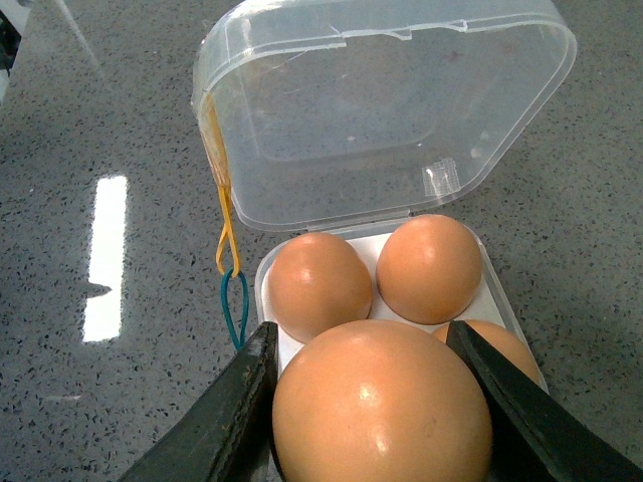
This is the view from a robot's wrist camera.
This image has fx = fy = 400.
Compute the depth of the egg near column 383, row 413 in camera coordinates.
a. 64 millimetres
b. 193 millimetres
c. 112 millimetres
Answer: a
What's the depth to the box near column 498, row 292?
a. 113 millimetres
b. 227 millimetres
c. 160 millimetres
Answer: c
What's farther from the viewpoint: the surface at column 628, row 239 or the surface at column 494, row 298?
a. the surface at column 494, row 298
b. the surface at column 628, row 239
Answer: b
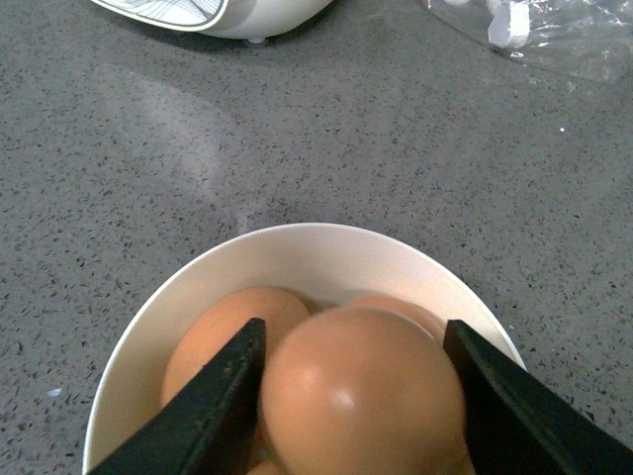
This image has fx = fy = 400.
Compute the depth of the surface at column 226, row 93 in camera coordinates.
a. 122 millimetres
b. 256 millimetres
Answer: b
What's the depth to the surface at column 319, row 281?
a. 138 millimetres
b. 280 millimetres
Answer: a
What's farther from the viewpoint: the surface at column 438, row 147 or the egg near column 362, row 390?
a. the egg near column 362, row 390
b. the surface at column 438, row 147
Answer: b
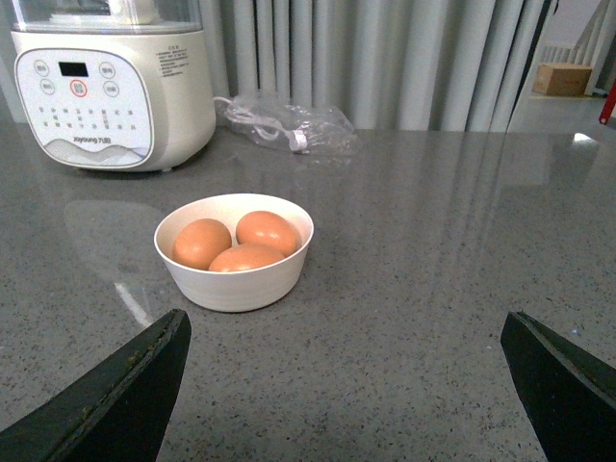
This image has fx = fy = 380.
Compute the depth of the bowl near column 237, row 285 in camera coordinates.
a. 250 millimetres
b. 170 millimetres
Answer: a
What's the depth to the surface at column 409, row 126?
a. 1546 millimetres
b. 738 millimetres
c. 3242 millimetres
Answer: b
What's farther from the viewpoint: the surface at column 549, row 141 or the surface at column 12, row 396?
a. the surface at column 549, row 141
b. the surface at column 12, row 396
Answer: a
